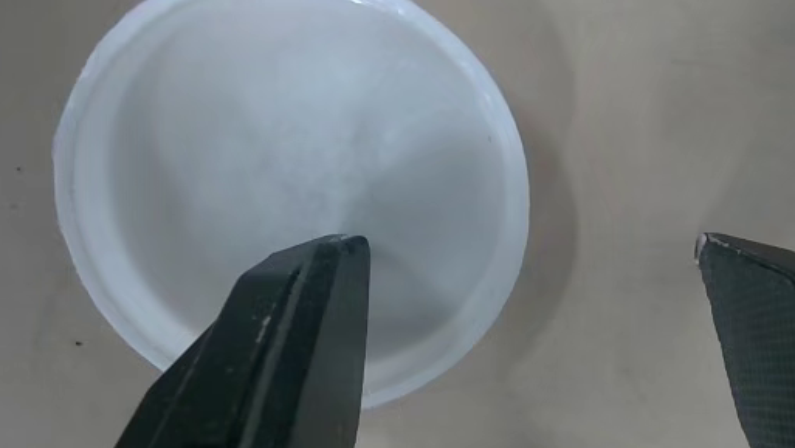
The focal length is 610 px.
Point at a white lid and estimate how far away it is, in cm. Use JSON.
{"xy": [289, 149], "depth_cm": 10.1}
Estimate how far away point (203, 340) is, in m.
0.066
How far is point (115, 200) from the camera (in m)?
0.088
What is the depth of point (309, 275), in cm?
7.4
